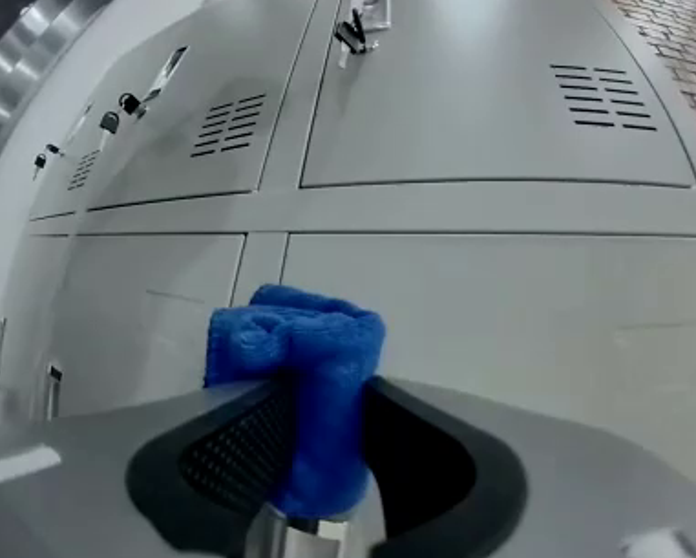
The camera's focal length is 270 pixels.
Given the spot at [154, 348] and the cloth located at [296, 368], the farther one from the lens is the spot at [154, 348].
From the lens, the spot at [455, 247] is about 13.1 cm away.
The distance from the camera to the spot at [79, 253] is 22.5 cm.
By my estimate, the spot at [548, 121] is 13.2 cm from the camera.
Comparing the spot at [240, 203] with the spot at [216, 127], the nearer to the camera is the spot at [240, 203].
The distance of the spot at [154, 348] from the cloth located at [296, 368] is about 12.8 cm.
From the viewpoint of this photo, the spot at [249, 364] is 10.1 cm away.
From the spot at [216, 127] to the spot at [79, 253] it is 21.3 cm.
